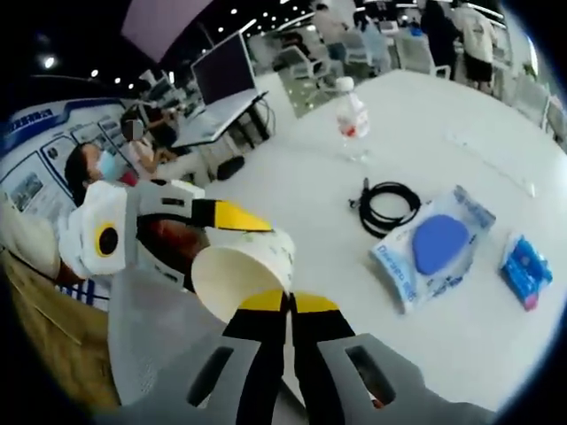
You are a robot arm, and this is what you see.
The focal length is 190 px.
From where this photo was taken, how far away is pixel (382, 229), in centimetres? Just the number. 26.2
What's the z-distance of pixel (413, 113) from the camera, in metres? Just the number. 0.406
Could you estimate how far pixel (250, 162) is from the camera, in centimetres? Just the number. 52.9
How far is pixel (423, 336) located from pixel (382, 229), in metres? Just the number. 0.173
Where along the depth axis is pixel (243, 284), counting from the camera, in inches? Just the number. 4.4
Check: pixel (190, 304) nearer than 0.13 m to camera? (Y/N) N
